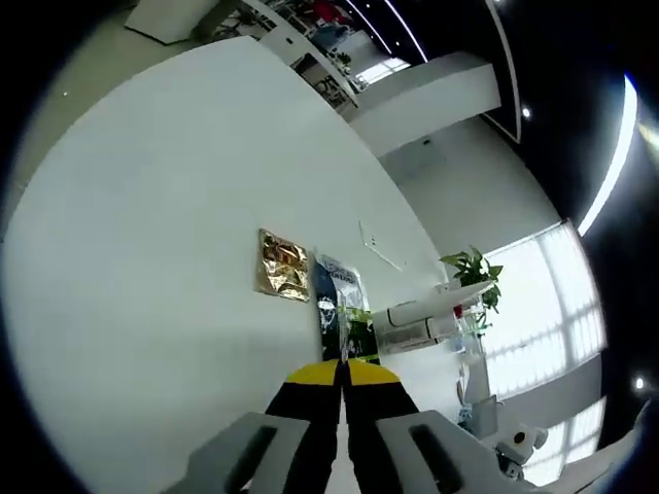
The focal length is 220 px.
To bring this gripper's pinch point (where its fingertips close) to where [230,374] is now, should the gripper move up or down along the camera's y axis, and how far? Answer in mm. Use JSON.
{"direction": "down", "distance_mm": 28}

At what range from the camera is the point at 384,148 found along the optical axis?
2474 millimetres

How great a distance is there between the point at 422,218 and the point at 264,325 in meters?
2.848

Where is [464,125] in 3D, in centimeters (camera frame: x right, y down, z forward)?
(205.0, -222.5, 260.4)

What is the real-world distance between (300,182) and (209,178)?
0.487ft

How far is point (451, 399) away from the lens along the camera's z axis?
25.50 inches

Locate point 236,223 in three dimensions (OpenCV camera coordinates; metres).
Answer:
(-0.092, -0.033, 0.177)

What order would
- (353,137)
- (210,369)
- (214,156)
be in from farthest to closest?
1. (353,137)
2. (214,156)
3. (210,369)

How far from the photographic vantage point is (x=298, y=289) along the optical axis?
0.210 metres

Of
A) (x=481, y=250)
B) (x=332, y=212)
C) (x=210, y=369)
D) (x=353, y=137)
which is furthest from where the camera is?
(x=481, y=250)

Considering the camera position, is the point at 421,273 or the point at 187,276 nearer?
the point at 187,276

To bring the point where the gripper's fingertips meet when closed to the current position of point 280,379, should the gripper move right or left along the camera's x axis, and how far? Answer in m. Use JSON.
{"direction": "left", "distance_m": 0.046}

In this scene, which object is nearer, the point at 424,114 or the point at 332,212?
the point at 332,212

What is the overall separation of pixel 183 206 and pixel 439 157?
3408 millimetres

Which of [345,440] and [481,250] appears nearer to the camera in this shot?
[345,440]

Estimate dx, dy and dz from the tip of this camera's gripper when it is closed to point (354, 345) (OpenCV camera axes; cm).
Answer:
(2.1, 5.0, 12.3)

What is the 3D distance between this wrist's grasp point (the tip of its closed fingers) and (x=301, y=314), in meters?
0.088

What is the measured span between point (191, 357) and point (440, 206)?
296.5 cm

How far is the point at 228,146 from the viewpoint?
0.193m

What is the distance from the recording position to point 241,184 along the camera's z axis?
0.643ft

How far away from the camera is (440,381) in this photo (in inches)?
22.06

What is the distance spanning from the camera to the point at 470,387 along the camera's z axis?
177.7 cm

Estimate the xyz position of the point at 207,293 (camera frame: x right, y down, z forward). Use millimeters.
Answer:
(-94, 23, 133)

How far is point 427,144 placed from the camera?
2.895 metres

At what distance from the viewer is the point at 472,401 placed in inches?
66.63

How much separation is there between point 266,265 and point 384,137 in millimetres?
2688

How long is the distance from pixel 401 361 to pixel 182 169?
42.6cm
